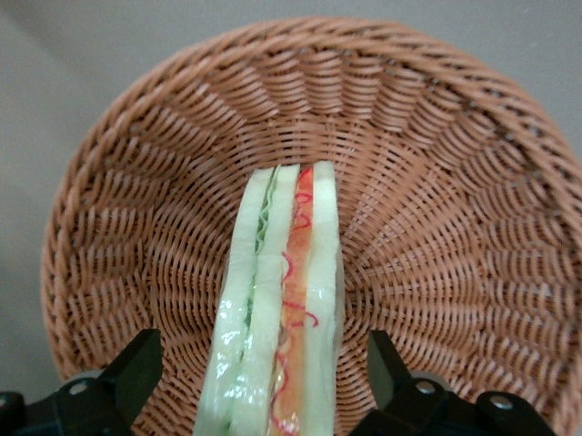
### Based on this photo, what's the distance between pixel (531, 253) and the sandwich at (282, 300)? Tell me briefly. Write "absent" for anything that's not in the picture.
~13.8 centimetres

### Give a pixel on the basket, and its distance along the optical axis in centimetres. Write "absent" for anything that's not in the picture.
(436, 209), 20.5 centimetres

